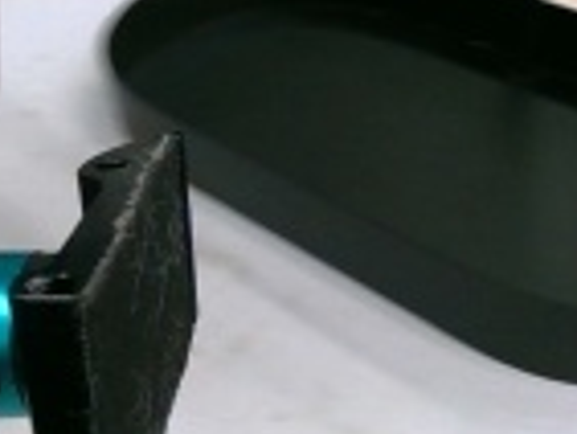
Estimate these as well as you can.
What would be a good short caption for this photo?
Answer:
Gripper beside a dark rounded tray
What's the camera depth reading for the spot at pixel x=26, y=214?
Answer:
32.8 centimetres
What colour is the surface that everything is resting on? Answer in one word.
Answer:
White
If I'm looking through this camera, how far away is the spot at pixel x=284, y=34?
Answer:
42.0 centimetres
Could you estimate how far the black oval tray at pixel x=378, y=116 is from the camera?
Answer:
36.0 centimetres
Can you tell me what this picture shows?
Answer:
A scuffed black gripper finger with a teal part behind it is next to a dark, rounded tray on a pale surface.
